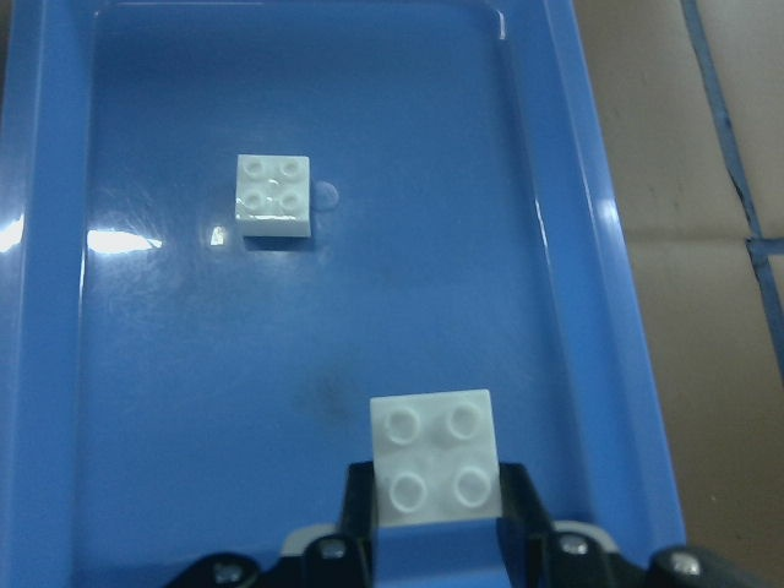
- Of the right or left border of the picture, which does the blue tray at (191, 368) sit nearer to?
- Left.
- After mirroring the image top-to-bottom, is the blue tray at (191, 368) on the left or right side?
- Left.
